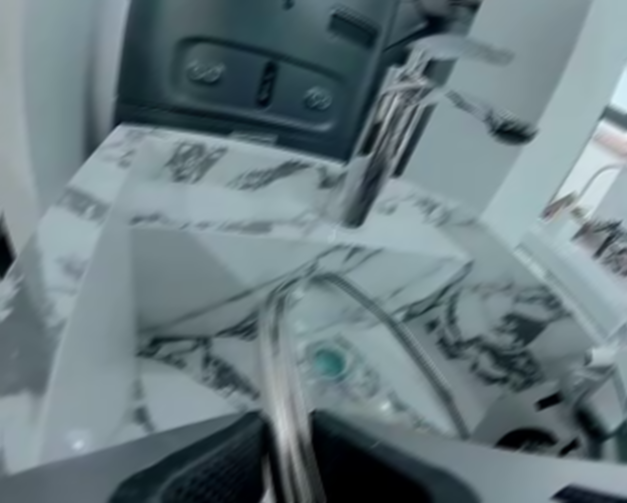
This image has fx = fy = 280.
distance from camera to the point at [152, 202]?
Roughly 0.204m.

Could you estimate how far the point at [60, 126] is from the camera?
Roughly 0.464m.

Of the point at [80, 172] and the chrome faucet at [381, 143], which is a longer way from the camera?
The chrome faucet at [381, 143].

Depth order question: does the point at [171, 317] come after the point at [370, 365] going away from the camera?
No.

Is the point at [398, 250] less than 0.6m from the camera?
Yes.

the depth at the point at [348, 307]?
Roughly 0.326m.

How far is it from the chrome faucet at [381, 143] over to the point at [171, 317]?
Roughly 0.254m.

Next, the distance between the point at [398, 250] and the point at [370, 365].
Roughly 0.144m.

